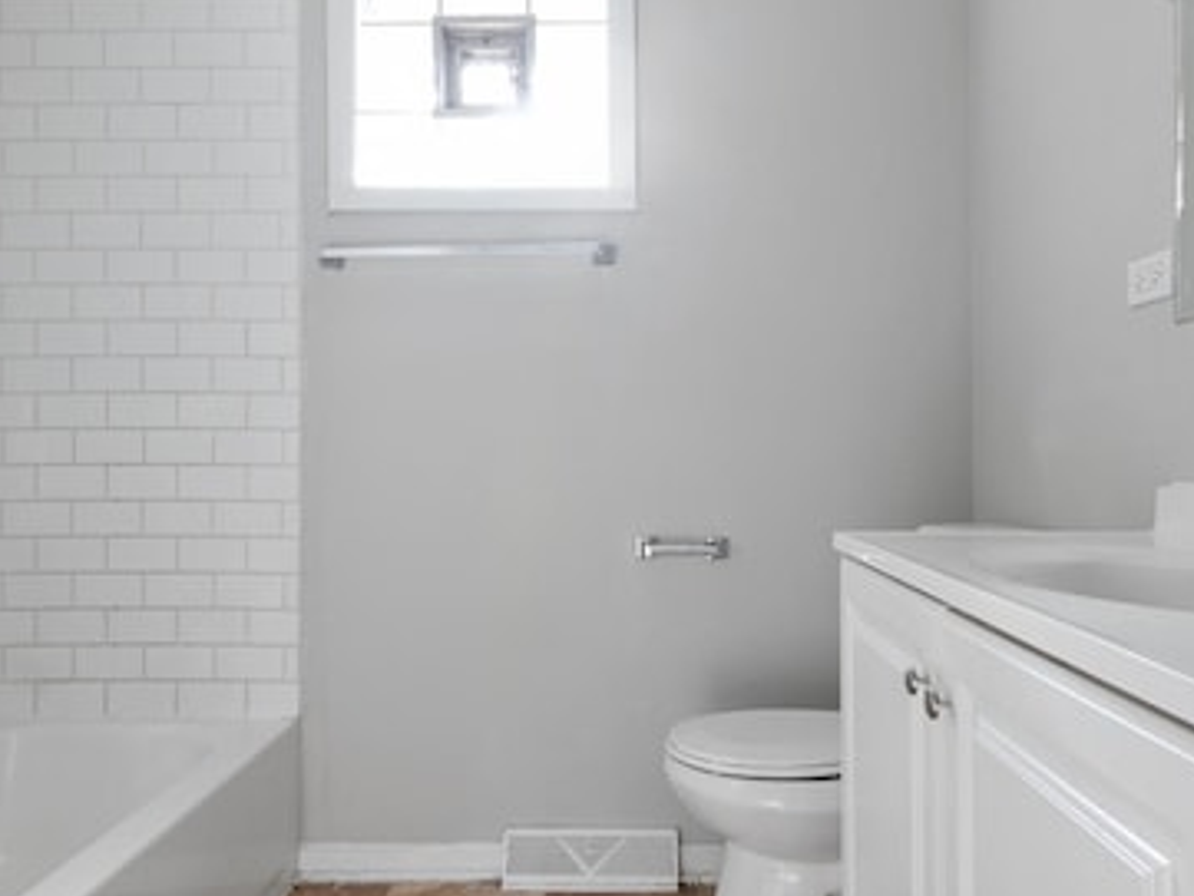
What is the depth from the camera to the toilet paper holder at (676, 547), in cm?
243.8
